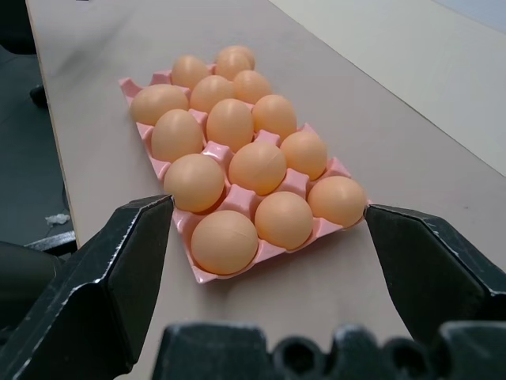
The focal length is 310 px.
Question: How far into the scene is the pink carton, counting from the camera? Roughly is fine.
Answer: Estimated at 8 inches.

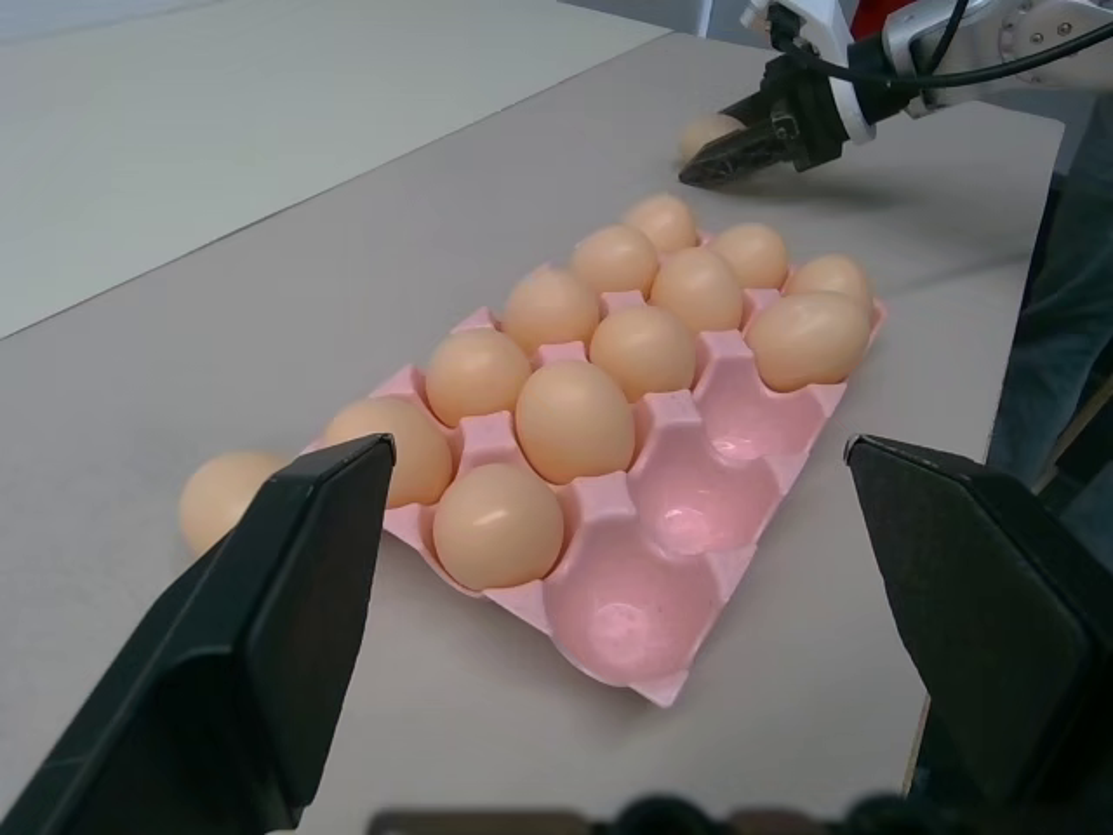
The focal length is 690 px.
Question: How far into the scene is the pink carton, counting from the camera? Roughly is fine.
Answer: Estimated at 9 inches.

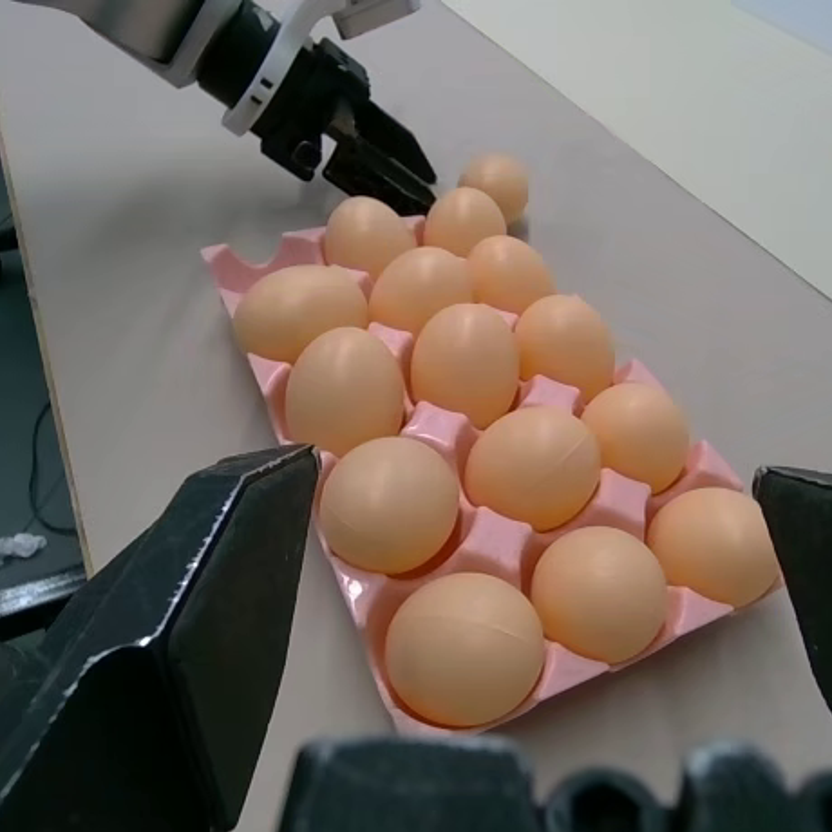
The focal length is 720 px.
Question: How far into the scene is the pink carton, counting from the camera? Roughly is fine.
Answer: Estimated at 8 inches.

